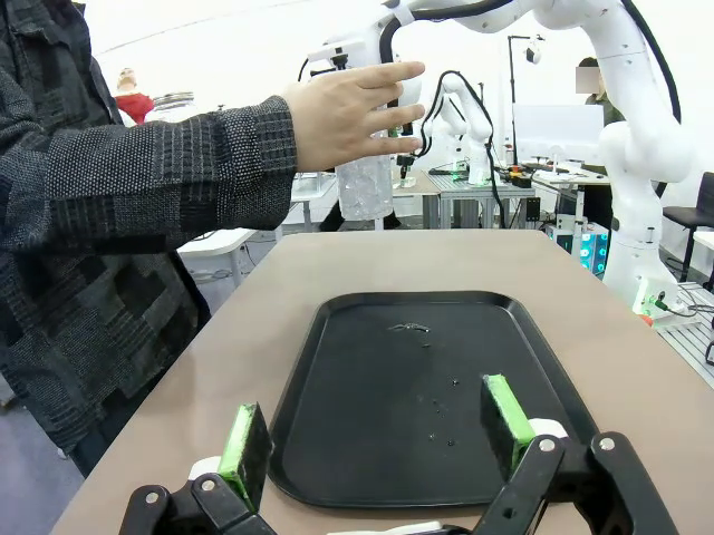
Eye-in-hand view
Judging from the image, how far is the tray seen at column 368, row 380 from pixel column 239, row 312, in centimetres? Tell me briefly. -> Roughly 24.5 centimetres in a straight line.
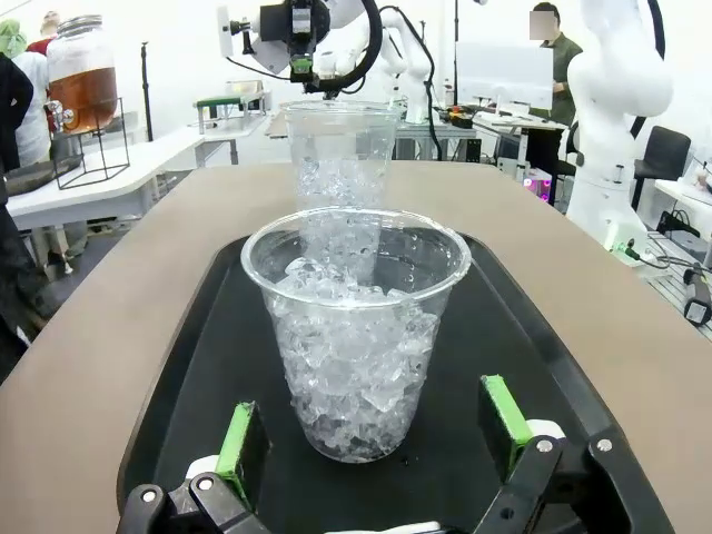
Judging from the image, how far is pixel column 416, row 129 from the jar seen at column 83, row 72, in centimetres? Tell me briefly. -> Roughly 173.7 centimetres in a straight line.
